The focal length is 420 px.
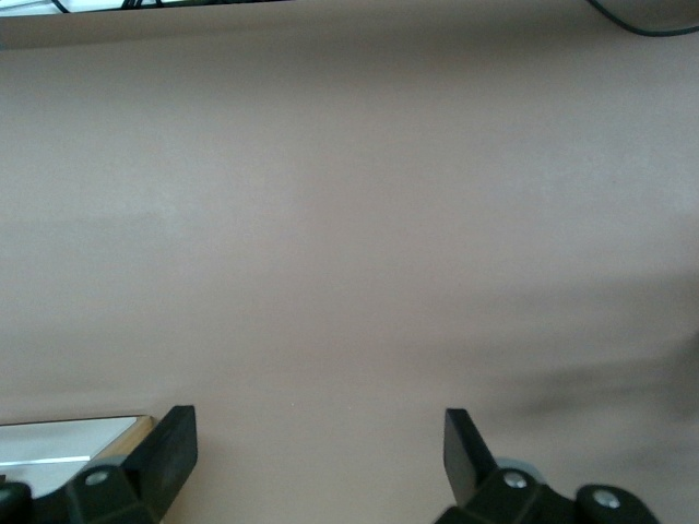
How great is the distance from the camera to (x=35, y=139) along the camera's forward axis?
1.764 feet

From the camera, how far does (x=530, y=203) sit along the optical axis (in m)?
0.539

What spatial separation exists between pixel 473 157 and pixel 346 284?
228mm

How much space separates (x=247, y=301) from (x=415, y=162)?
0.282 m

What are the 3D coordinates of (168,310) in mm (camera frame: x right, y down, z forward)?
(-242, 62, 554)

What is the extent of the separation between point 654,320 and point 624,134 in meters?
0.245

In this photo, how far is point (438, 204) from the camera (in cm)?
54.0

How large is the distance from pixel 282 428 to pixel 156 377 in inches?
7.14

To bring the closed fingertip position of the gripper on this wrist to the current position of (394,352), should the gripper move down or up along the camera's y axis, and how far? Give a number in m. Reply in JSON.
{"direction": "down", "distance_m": 0.056}

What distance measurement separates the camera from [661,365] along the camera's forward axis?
0.555 metres

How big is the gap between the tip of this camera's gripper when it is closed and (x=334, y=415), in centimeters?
42.5

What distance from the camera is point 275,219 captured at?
54.4 centimetres

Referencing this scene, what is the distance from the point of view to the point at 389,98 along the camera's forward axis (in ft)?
1.739

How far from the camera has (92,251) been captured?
1.800ft

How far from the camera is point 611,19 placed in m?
0.519

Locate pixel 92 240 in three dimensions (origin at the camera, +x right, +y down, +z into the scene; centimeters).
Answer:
(-33.9, -3.0, 54.7)

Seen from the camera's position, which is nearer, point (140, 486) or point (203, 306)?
point (140, 486)

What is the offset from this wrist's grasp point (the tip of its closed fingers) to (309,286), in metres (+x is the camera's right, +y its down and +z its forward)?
(-0.045, -0.030, 0.386)

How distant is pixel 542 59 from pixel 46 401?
2.585ft

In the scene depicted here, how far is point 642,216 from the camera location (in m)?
0.540

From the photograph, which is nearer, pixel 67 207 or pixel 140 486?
pixel 140 486

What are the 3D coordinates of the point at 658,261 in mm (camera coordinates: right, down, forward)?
(397, -3, 544)

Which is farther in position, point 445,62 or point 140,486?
point 445,62

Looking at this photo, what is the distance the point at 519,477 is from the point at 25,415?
687 millimetres

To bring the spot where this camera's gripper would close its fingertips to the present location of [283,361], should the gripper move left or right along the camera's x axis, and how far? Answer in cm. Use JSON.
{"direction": "left", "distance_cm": 8.0}
